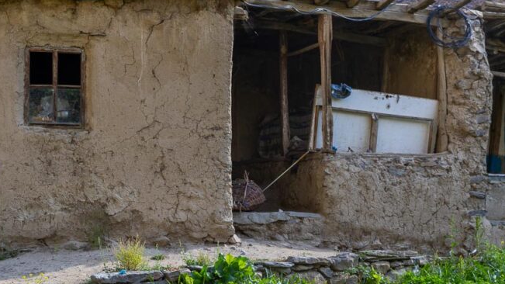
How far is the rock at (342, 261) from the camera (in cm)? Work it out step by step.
Edge pixels: (331, 263), (358, 258)
True size ~ 33.6 cm
Apparent size = sqrt((358 - 331)**2 + (263 - 258)**2) = 27 px
Focal length ~ 750 px
Distance from the camera = focal length * true size / apparent size = 750 * 33.6 / 27 = 933.3 cm
